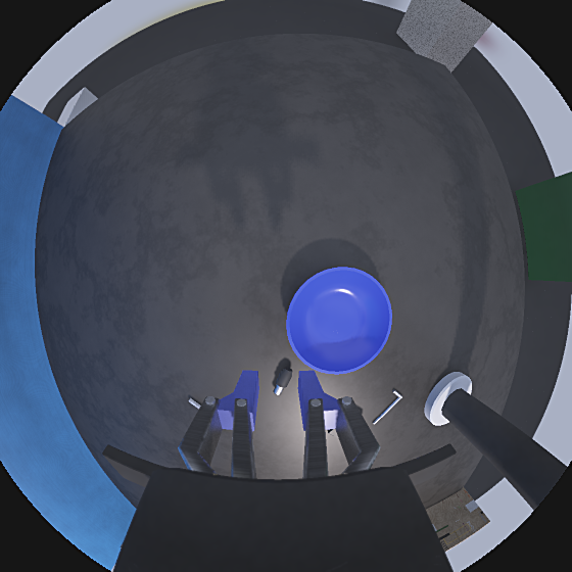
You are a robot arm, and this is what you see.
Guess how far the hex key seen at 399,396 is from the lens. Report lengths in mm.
about 222mm

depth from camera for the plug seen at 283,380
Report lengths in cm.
about 21.1cm

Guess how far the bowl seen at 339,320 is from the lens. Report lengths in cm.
about 21.8cm

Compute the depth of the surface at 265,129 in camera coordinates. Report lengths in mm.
about 212mm

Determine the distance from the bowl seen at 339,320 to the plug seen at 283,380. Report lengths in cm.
about 9.0cm

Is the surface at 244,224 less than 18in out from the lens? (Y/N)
Y

